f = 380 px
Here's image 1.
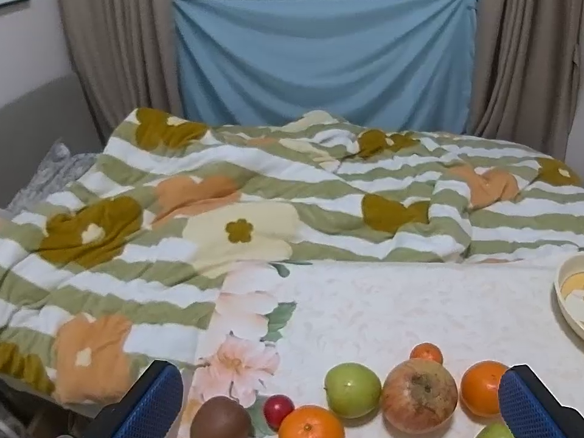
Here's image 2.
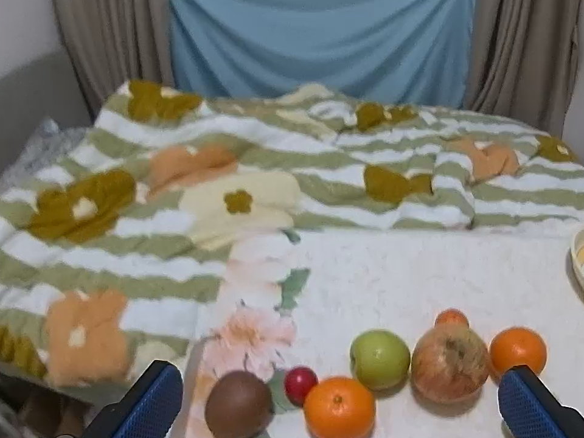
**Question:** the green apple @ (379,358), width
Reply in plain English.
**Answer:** I'd say 5.3 cm.

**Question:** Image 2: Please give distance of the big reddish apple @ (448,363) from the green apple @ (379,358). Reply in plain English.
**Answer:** My estimate is 5.9 cm.

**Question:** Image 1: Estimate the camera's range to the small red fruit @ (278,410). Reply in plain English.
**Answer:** Looks like 33.0 cm.

